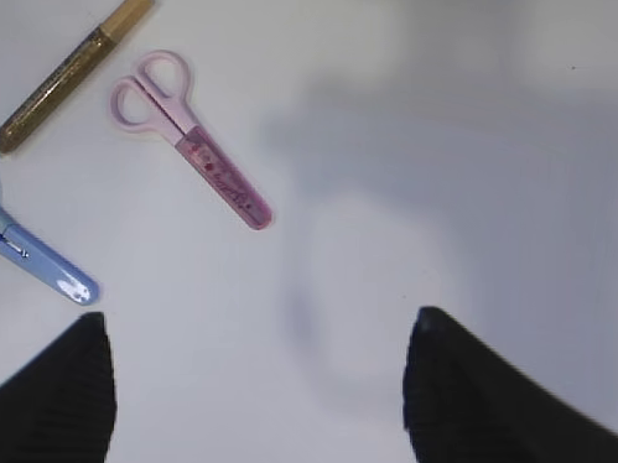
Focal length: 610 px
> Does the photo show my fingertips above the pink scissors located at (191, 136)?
no
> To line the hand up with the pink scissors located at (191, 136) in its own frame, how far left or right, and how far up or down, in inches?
left by 1.3 in; down by 1.5 in
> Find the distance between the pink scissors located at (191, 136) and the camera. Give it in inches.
13.6 in
